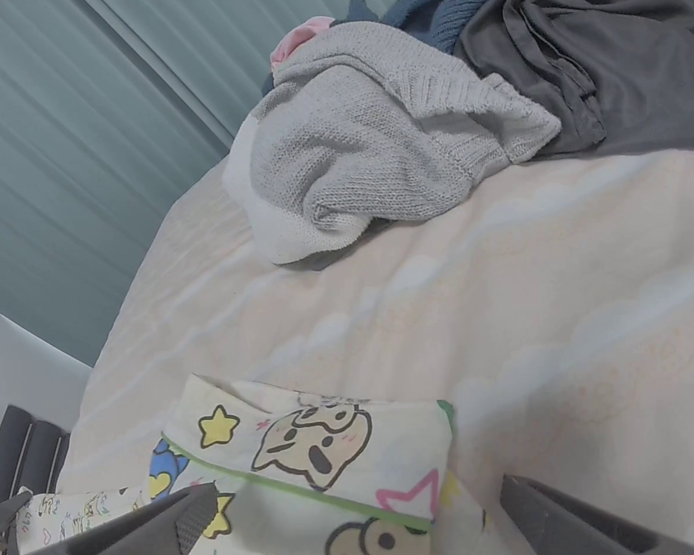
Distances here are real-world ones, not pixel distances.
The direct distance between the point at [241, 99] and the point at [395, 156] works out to 1.213 metres.
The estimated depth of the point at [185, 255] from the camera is 0.460 metres.
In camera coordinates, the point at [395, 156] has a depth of 0.172 metres.
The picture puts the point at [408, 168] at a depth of 0.172 metres.
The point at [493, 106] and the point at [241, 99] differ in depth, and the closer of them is the point at [493, 106].
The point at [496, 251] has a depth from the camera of 0.136 metres.
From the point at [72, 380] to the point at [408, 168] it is 2.206 metres.
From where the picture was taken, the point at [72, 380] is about 1.402 metres away.
